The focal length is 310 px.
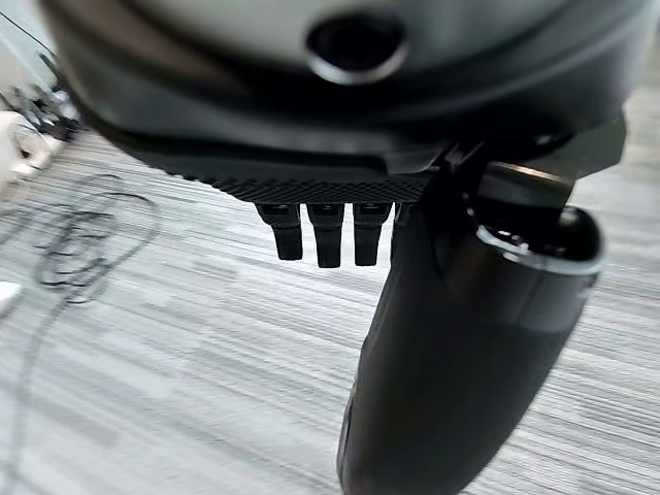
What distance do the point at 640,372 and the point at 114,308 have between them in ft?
3.969

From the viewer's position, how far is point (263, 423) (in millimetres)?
649

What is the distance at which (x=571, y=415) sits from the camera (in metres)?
0.588

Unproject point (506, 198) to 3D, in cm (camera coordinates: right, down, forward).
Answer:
(3.0, -1.1, 5.8)

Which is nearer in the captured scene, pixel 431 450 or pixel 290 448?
pixel 431 450

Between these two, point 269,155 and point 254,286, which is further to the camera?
point 254,286

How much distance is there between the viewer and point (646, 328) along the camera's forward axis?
63.7cm

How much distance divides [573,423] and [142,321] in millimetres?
987

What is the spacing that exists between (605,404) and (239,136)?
2.603 feet

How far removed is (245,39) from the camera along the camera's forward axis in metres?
0.040

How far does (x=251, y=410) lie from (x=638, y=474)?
2.343 feet

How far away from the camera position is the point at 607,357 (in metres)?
0.624

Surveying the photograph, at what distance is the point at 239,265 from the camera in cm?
84.7

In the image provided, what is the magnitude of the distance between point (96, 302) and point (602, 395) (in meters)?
1.202

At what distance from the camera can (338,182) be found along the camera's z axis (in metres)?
0.069

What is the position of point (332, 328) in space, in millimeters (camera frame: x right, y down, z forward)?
(-29, 164, 742)

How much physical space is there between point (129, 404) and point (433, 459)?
847 millimetres

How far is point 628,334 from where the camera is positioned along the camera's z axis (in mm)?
637

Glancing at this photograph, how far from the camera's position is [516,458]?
559mm

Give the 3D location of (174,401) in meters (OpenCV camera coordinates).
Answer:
(-0.375, 0.314, 0.691)

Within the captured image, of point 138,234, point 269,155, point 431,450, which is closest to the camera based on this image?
point 269,155

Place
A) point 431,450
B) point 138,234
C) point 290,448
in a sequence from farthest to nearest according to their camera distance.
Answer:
point 138,234 → point 290,448 → point 431,450
